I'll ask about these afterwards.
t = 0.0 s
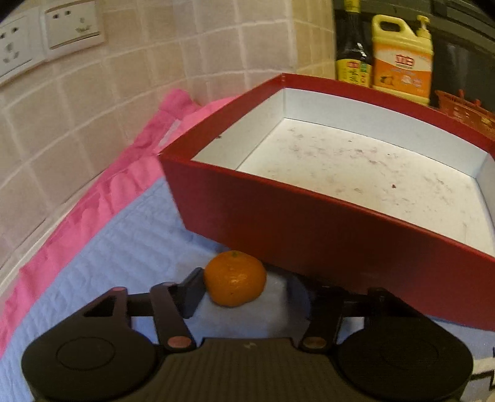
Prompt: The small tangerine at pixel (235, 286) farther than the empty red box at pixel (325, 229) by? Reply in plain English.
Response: That's about 3.5 cm.

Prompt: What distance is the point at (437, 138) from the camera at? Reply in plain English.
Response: Estimated at 19.7 cm.

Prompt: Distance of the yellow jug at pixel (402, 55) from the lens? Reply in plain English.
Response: The yellow jug at pixel (402, 55) sits about 31.8 cm away.

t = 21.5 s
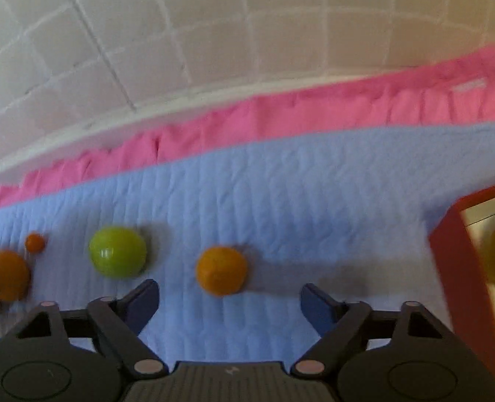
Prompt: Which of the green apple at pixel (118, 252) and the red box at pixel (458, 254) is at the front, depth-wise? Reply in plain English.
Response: The red box.

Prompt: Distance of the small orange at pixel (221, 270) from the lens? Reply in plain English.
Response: Maybe 18.8 cm.

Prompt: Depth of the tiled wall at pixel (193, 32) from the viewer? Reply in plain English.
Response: I'd say 23.2 cm.

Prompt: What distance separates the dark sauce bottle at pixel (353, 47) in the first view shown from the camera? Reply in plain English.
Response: I'd estimate 36.3 cm.

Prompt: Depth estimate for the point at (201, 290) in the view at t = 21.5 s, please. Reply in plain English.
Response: Roughly 20.4 cm from the viewpoint.

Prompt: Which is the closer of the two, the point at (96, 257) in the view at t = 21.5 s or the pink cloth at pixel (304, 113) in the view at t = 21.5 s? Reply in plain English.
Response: The point at (96, 257) in the view at t = 21.5 s is in front.

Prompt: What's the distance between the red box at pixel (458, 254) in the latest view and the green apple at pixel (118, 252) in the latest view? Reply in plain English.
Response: Just about 25.1 cm.

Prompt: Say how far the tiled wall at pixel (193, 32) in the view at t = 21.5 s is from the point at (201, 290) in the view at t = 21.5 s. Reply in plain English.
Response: Straight line: 23.8 cm.

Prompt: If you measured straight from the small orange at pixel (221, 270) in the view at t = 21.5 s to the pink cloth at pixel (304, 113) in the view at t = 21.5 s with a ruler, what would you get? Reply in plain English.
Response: 18.1 cm

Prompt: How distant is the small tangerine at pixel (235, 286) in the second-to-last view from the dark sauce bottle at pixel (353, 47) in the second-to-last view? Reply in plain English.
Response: My estimate is 53.0 cm.

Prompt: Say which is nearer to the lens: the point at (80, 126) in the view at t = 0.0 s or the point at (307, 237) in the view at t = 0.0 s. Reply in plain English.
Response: Looks like the point at (307, 237) in the view at t = 0.0 s.

